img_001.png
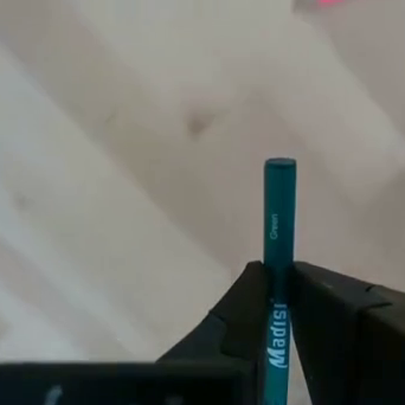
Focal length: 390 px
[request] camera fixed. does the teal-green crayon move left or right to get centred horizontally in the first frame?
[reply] Left.
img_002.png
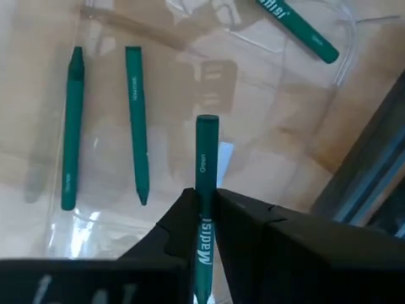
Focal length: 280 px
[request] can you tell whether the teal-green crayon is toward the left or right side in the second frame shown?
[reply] Left.
